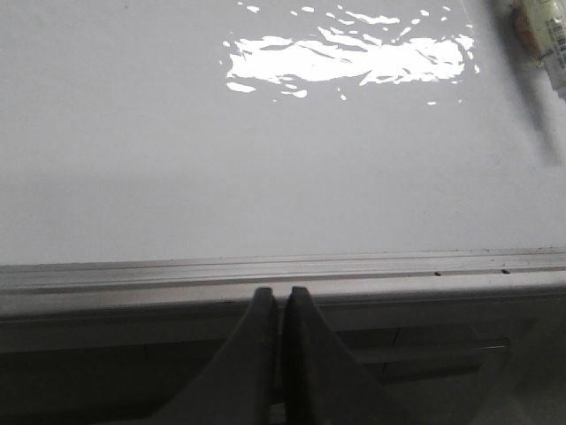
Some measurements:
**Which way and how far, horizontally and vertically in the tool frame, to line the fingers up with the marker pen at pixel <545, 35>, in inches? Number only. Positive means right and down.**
[+5.1, -2.7]

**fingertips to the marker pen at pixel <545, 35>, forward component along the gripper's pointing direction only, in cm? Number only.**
12.9

